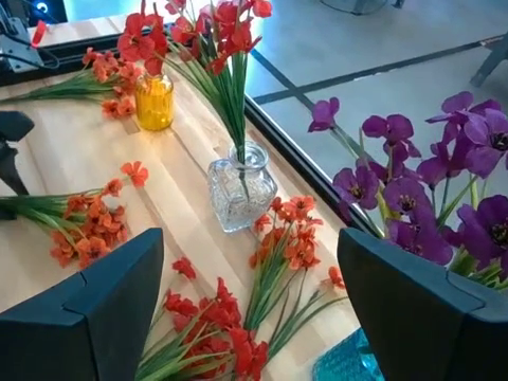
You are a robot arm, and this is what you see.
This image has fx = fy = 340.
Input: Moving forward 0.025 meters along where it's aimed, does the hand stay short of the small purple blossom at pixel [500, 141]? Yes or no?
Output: yes
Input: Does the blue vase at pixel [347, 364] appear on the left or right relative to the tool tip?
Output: right
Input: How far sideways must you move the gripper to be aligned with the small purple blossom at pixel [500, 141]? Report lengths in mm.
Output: 117 to the right
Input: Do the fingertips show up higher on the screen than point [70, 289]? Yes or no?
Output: yes
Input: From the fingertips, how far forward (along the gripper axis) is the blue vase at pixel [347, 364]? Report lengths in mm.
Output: 131
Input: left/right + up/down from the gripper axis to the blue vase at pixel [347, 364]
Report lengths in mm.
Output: 95 to the right and 196 down
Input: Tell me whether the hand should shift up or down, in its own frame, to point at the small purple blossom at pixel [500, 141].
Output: up
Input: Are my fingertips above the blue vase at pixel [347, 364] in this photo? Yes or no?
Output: yes
